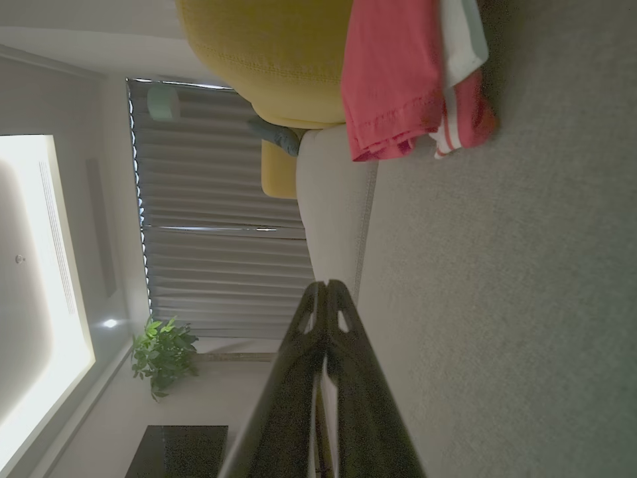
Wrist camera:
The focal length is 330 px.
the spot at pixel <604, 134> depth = 0.12 m
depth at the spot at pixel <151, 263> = 3.98 m
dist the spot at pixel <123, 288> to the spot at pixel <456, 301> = 4.47 m
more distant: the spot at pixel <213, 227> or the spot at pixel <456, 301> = the spot at pixel <213, 227>
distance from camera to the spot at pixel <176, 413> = 3.06 m
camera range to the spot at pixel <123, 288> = 3.91 m
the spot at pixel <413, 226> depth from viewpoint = 0.26 m
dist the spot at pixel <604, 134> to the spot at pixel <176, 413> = 3.73 m
